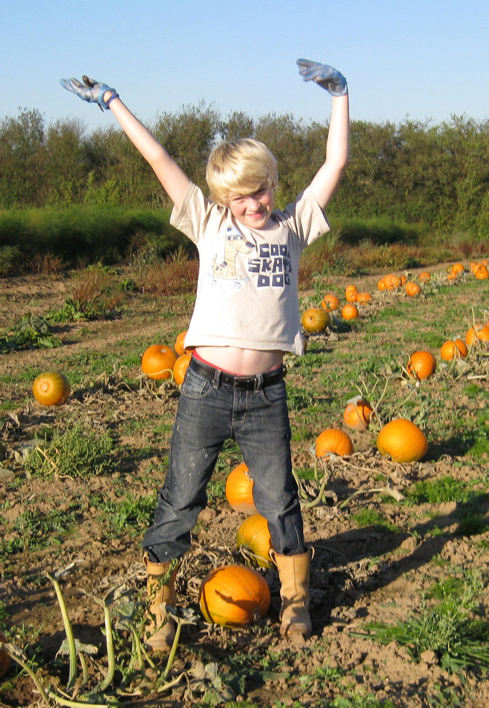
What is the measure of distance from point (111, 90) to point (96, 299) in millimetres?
9478

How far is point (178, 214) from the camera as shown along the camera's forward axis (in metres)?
2.71

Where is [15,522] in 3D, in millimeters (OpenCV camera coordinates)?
(-1389, 1019, 3975)

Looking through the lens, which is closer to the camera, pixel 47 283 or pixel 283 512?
pixel 283 512

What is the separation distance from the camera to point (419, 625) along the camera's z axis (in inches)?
110

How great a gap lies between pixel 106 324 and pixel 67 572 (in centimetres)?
804

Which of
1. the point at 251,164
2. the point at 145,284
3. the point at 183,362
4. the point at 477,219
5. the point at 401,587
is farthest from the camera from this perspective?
the point at 477,219

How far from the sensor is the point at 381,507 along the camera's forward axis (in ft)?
13.8

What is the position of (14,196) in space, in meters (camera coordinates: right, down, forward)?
(-8.78, -5.99, 25.02)

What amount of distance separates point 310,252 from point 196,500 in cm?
1899

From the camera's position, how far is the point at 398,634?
2.79 meters

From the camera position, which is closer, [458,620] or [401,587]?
[458,620]

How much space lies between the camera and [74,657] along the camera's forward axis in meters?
2.34

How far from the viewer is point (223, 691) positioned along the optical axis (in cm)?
244

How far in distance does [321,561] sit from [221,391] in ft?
4.52

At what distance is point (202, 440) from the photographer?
107 inches

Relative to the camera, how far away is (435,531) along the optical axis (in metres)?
3.90

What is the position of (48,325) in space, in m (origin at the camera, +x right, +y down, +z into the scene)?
(-3.15, -0.46, 10.55)

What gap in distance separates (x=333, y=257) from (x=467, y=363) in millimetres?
13498

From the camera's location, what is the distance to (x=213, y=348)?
2.70 metres

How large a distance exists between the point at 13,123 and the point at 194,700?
94.3 ft

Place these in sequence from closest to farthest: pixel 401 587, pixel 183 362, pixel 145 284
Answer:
pixel 401 587, pixel 183 362, pixel 145 284

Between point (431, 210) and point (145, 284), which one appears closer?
point (145, 284)
